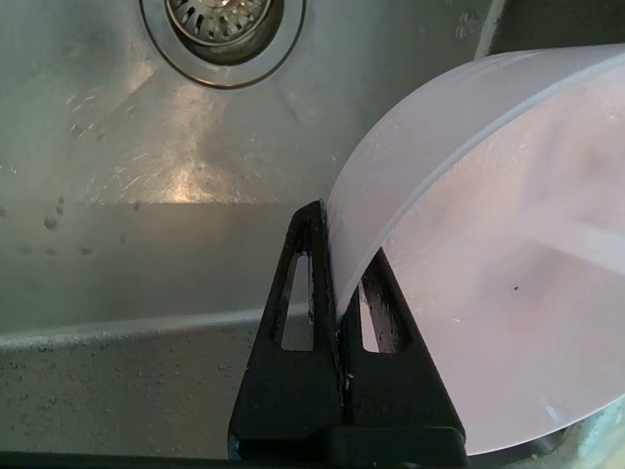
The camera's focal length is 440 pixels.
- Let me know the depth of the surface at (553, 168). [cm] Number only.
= 16.3
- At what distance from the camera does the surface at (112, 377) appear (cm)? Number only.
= 31.8
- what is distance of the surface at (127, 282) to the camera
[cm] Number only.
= 34.7
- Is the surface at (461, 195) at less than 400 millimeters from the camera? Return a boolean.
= True
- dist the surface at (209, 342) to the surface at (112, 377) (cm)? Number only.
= 7.8
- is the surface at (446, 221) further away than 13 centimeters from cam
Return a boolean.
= True
